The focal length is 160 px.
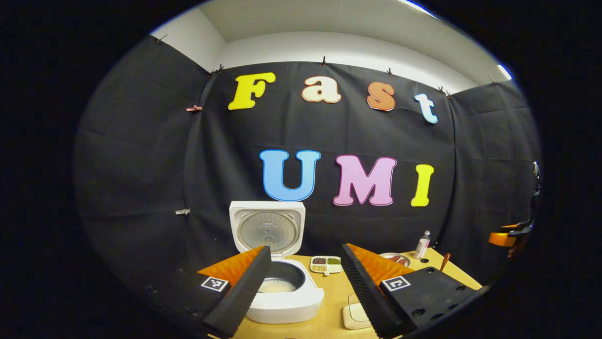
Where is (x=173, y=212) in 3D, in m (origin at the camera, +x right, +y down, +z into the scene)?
(-0.745, 0.275, 0.665)

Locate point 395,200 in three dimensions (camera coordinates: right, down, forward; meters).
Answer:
(0.522, 0.188, 0.743)

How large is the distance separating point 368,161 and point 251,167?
63.4 cm

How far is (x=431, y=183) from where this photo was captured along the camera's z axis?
730mm

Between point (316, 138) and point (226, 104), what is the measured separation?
620 mm

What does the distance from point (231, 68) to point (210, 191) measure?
39.11 inches

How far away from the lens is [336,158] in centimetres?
81.8

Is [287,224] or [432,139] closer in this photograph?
[287,224]

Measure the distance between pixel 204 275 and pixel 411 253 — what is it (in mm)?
1040

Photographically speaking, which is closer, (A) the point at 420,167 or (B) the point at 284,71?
(A) the point at 420,167

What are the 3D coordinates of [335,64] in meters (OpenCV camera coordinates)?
(0.234, -0.824, 0.840)

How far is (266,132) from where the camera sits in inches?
32.91

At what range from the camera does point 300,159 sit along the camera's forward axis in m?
0.83

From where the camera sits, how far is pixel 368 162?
2.587ft

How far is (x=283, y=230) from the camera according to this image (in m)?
0.47

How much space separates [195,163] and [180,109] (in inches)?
16.20

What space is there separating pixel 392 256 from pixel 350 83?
119.1cm

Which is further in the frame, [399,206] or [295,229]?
[399,206]

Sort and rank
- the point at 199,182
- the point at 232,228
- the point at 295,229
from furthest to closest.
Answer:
the point at 199,182, the point at 295,229, the point at 232,228

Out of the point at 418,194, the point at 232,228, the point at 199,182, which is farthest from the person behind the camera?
the point at 199,182

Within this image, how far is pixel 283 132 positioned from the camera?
32.93 inches

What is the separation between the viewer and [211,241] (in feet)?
2.67

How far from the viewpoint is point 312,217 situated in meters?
0.81
